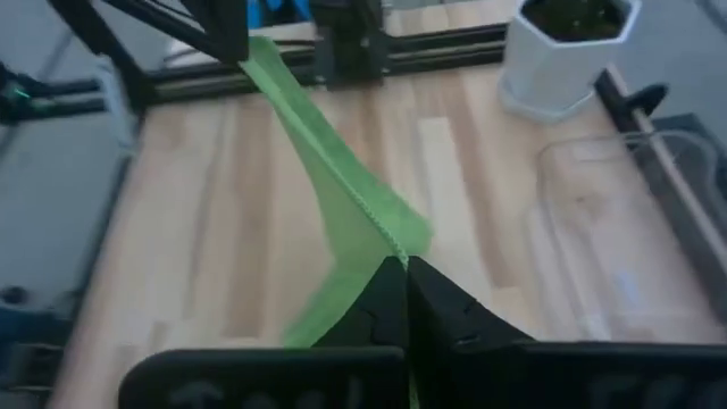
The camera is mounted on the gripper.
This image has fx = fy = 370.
[request] Can you see whether the spot at <406, 25> or the spot at <386, 339> is farther from the camera?
[reply] the spot at <406, 25>
[request] Compute the depth of the spot at <623, 252> in camera coordinates. Report lengths in m. Round it.
[reply] roughly 0.43 meters
[request] closer one? the spot at <634, 282> / the spot at <335, 117>
[reply] the spot at <634, 282>
[request] Does the camera see the spot at <481, 289> at a greater distance than the spot at <282, 177>? Return a boolean.
[reply] false
[request] Determine the distance from the spot at <481, 289> to the spot at <386, 339>. Report lengths in m. Round it.
[reply] roughly 0.39 meters
